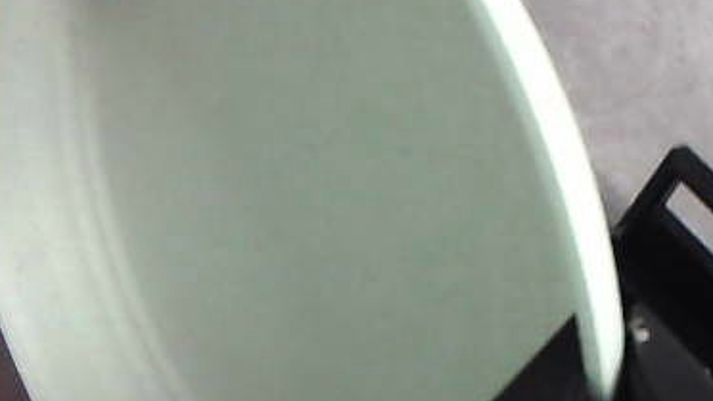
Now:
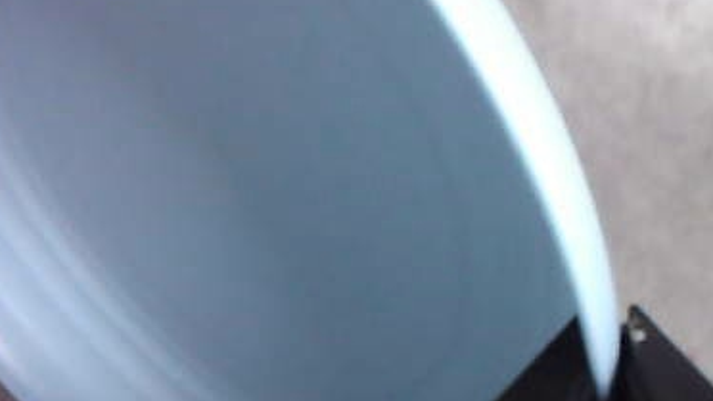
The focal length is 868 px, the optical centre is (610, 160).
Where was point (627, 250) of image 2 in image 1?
out of view
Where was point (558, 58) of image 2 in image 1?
out of view
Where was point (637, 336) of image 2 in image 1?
on the gripper
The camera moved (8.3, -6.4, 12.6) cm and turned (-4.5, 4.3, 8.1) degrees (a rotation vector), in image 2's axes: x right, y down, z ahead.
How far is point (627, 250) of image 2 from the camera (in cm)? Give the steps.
Match in image 1: out of view, so can't triangulate
Estimated depth ≈ 49.7 cm
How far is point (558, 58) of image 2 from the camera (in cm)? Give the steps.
Match in image 1: out of view, so can't triangulate
Estimated depth ≈ 60.6 cm
